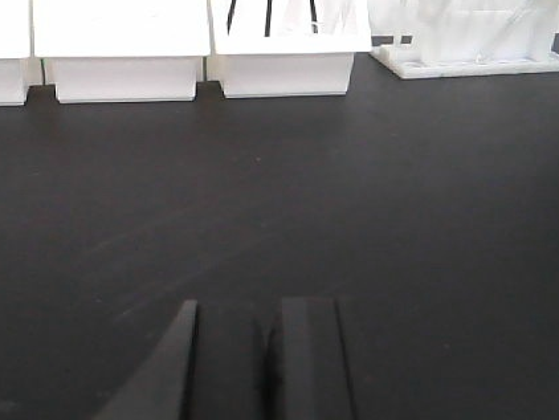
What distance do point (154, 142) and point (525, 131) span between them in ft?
1.119

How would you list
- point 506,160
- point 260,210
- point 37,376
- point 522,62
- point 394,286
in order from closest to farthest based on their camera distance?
point 37,376, point 394,286, point 260,210, point 506,160, point 522,62

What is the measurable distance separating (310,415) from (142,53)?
54.0cm

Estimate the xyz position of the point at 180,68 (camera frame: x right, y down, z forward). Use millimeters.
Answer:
(-93, -133, 611)

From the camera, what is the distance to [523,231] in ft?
1.515

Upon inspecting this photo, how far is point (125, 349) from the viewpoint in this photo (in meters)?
0.337

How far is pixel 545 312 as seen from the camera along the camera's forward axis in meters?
0.387

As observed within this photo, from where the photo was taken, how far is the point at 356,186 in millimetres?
503

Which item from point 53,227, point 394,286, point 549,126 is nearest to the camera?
point 394,286

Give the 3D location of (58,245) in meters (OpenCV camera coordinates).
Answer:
(-0.138, 0.022, 0.410)

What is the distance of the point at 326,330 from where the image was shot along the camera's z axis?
0.101m

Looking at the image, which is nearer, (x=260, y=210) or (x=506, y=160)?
(x=260, y=210)

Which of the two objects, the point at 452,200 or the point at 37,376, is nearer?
the point at 37,376

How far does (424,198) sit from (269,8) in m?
0.263

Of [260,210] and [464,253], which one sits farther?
[260,210]

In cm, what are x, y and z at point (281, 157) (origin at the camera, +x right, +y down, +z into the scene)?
(0.2, -4.4, 53.9)

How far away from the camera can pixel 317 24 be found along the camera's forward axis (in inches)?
27.73

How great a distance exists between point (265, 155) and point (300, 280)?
6.57 inches

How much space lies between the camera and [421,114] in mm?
638

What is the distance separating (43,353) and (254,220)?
0.556 ft

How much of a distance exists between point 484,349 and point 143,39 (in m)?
0.397

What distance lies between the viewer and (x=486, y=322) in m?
0.375

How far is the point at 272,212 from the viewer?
0.462 meters
